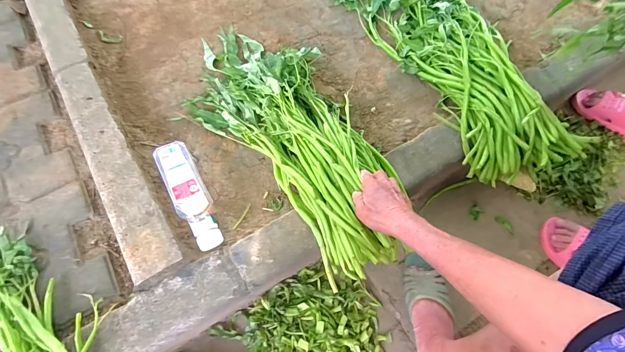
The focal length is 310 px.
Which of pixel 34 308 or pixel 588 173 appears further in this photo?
pixel 588 173

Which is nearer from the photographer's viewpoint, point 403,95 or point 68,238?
point 68,238

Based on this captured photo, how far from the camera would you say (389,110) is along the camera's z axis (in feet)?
2.230

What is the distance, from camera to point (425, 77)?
2.264ft

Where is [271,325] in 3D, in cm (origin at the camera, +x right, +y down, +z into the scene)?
(-7.6, 27.5, 57.0)

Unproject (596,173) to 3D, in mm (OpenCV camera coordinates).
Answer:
(648, -7, 708)

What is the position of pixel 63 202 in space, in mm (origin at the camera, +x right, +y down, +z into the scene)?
(-459, 49, 570)

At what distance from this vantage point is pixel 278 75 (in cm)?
62.1

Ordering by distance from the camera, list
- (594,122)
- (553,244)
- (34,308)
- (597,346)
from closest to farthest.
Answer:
(597,346) → (34,308) → (553,244) → (594,122)

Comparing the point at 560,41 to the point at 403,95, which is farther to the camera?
the point at 560,41

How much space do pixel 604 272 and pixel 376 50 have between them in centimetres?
62.3

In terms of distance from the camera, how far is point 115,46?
2.433 ft

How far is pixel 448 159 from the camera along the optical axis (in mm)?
609

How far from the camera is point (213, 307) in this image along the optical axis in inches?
19.56

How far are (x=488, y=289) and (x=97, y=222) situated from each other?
621 mm

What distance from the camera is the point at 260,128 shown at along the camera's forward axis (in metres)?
0.614

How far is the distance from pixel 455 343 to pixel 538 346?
0.840 ft

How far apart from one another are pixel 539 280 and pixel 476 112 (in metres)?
0.427

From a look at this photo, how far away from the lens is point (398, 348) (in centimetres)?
57.2

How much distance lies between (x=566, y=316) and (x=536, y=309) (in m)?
0.019

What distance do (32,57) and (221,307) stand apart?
0.727m

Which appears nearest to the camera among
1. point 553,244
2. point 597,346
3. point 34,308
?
point 597,346

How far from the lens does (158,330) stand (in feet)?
1.569
